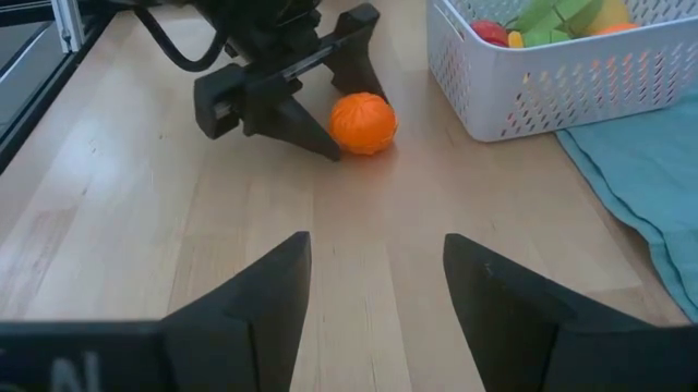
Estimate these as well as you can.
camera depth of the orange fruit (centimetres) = 26.3
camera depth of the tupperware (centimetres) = 22.9
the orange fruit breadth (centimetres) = 5.1
